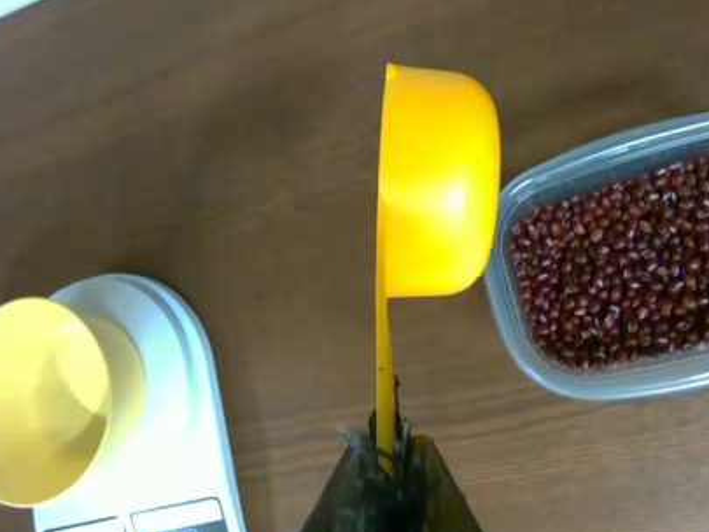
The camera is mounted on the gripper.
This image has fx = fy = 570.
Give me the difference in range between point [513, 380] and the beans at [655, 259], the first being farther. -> 6 centimetres
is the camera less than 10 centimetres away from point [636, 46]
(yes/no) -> No
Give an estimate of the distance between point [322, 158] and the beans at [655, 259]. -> 22 centimetres
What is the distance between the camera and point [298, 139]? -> 40 centimetres
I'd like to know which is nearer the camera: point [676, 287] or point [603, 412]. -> Point [676, 287]
